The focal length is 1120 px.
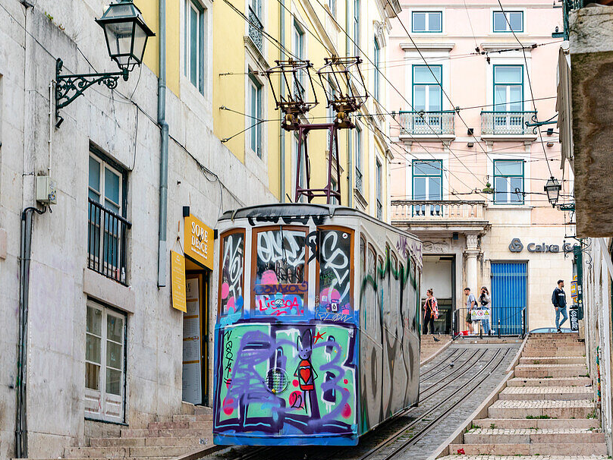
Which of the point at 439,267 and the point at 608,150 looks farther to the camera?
the point at 439,267

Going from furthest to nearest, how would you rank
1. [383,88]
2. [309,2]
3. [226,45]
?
[383,88]
[309,2]
[226,45]

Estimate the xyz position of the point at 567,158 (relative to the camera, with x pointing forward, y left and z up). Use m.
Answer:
(7.91, -1.84, 0.51)

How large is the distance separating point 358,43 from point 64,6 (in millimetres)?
23611

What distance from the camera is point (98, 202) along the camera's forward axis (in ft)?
54.9

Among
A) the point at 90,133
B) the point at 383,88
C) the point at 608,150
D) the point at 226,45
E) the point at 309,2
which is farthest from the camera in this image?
the point at 383,88

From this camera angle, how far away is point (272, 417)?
1433 centimetres

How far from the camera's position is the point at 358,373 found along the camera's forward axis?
1446 centimetres

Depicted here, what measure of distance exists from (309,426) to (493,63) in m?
35.5

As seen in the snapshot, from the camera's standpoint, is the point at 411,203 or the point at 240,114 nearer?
the point at 240,114

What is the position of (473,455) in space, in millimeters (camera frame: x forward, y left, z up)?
(14177, -2116, -2869)

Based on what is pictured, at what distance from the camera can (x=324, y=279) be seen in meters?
14.5

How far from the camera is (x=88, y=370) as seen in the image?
630 inches

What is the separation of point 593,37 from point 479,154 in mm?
42348

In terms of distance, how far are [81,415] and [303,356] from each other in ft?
10.6

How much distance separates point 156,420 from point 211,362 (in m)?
3.27

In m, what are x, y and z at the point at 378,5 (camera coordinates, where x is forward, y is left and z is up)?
(42.66, -2.72, 8.52)

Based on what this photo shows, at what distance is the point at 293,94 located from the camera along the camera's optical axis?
28.7 m

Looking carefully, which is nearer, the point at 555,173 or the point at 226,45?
the point at 226,45

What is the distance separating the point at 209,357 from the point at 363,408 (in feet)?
24.7

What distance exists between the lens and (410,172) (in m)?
47.0

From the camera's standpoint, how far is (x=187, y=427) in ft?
58.7

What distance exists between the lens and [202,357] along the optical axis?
2169cm
